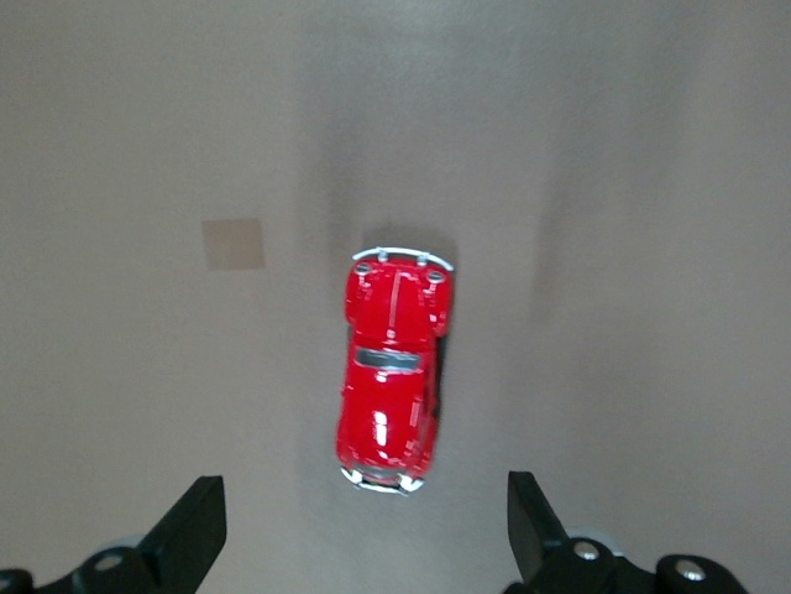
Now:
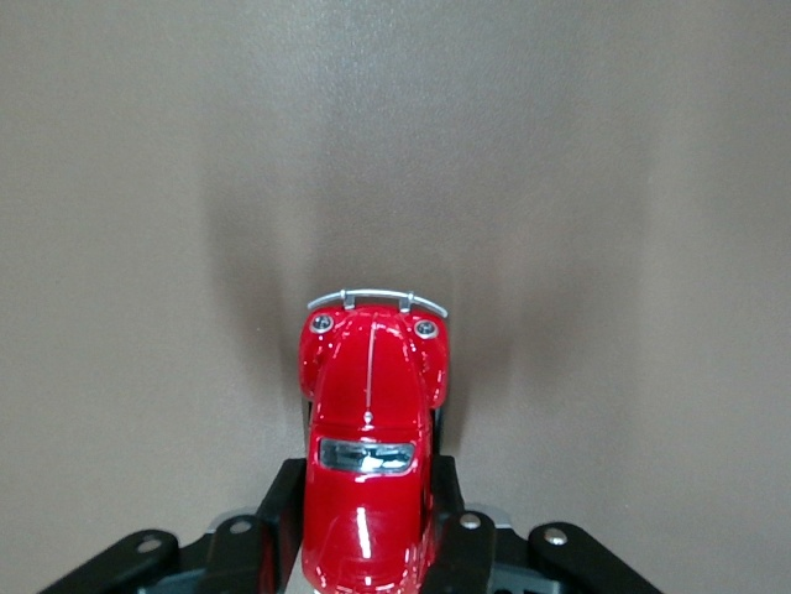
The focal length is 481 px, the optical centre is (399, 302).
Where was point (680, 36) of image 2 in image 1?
[586, 387]
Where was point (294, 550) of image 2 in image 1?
on the gripper
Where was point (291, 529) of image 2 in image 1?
on the gripper
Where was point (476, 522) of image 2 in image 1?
on the gripper
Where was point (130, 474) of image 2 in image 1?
out of view
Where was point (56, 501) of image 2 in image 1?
out of view
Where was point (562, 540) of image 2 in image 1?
on the gripper
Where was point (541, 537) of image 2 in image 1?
on the gripper
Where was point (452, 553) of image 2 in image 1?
on the gripper
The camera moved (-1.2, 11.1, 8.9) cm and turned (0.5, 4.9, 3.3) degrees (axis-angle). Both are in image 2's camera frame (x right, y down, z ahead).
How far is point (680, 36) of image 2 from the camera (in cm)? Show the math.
Match in image 1: (586, 387)
Lens distortion: small
Without the rotation = (586, 387) rotated by (-0.5, -4.9, -3.3) degrees = (545, 379)
Disparity in y = 379 - 36 = 343 px
Pixels from centre = 379 - 302 = 77 px
Depth = (focal length * move down - pixels from centre * move ahead) / disparity = (481 * 11.1 - 77 * 8.9) / 343 = (5339.1 - 685.3) / 343 = 4653.8 / 343 = 13.6 cm
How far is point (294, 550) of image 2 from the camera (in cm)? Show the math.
Match in image 1: it moves with the camera, so can't triangulate
Estimated depth ~ 14.1 cm
